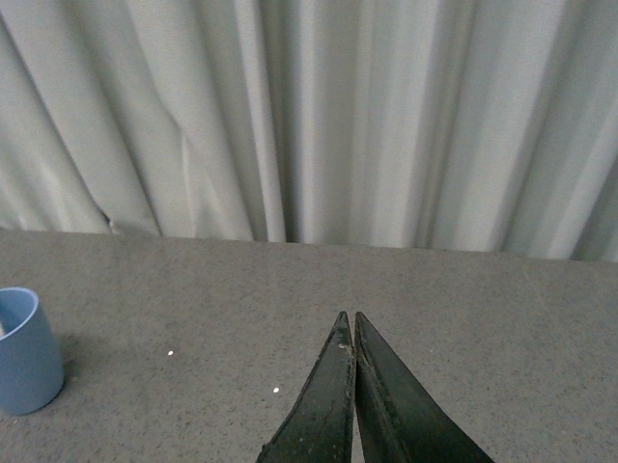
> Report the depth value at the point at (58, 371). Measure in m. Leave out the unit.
0.378
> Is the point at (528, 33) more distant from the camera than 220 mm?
yes
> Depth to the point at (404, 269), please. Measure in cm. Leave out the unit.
56.3
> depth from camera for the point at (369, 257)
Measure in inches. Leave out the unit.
23.3
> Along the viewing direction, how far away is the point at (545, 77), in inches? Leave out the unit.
18.3
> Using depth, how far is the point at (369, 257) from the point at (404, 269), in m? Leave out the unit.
0.057
